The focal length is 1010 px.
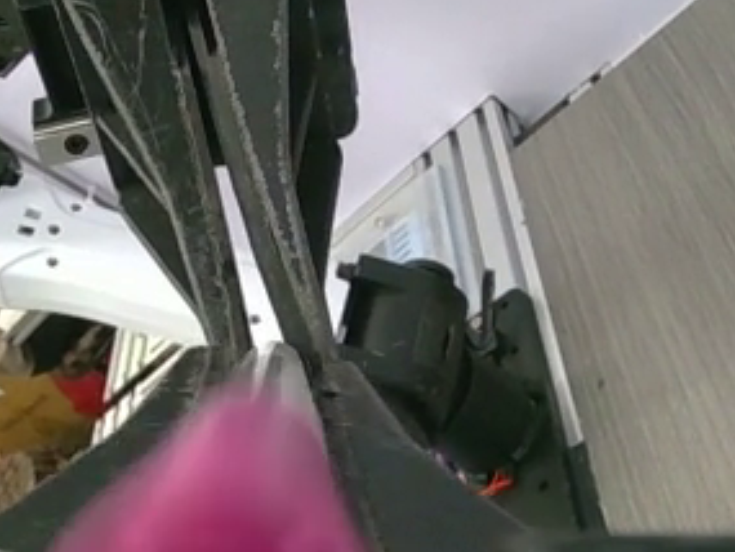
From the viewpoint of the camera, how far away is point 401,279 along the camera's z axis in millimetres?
537

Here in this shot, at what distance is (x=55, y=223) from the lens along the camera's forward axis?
517 millimetres

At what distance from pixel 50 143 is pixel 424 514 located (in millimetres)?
183

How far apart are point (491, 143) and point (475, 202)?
2.16 inches

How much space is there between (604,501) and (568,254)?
0.177 meters

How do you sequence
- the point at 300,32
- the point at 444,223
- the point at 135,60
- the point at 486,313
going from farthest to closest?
the point at 444,223 > the point at 486,313 > the point at 300,32 > the point at 135,60

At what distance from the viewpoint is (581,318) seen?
61.9 cm

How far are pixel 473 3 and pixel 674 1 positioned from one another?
145 mm

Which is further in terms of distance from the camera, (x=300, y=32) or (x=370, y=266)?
(x=370, y=266)

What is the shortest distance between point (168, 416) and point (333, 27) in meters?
0.139

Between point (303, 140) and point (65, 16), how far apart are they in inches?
2.18

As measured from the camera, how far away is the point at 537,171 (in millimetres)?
726

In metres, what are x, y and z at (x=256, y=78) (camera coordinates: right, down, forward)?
(-0.021, -0.036, 0.184)

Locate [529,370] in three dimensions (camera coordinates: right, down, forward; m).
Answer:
(0.097, 0.057, 0.623)

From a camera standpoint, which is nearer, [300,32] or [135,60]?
[135,60]

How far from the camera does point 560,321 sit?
63.3 cm

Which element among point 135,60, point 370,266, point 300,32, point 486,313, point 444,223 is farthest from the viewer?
point 444,223

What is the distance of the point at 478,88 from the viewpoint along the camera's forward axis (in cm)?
81.7

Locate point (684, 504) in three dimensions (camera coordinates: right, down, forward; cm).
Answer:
(15.2, 11.0, 50.3)

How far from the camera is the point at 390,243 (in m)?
0.824

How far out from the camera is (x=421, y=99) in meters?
0.821

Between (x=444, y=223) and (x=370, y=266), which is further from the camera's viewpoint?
(x=444, y=223)

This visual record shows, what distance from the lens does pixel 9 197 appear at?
51.9 cm
